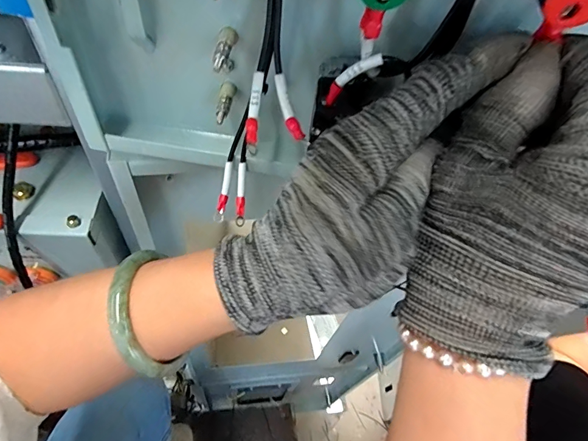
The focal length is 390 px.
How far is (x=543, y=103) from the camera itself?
0.521 ft

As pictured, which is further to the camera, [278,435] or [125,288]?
[278,435]

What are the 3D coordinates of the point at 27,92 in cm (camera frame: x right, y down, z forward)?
(-19.0, -9.2, 26.1)

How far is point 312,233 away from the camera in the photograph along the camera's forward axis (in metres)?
0.15

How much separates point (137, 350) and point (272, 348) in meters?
1.62

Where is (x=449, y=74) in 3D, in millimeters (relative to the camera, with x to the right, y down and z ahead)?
(58, -56, 158)

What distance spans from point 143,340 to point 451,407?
0.14 meters

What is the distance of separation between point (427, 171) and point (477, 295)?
0.05 meters

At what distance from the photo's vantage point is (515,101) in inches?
6.22

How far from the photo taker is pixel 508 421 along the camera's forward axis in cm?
16.9

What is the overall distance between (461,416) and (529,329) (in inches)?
1.72

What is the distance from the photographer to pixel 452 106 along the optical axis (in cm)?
16.5

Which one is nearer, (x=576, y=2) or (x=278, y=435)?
(x=576, y=2)

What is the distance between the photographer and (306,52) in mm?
214

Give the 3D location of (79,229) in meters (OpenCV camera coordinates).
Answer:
(-0.213, 0.009, 0.368)

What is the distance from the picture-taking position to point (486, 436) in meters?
0.17

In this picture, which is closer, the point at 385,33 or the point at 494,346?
the point at 494,346

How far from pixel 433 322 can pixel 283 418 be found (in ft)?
3.60

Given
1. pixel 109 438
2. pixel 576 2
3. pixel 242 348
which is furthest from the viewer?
pixel 242 348

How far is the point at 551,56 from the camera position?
0.16m

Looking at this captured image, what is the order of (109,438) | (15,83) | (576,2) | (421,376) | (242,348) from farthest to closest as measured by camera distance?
(242,348) → (109,438) → (15,83) → (421,376) → (576,2)

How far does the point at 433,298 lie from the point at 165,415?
1.566 feet

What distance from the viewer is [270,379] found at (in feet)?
3.47
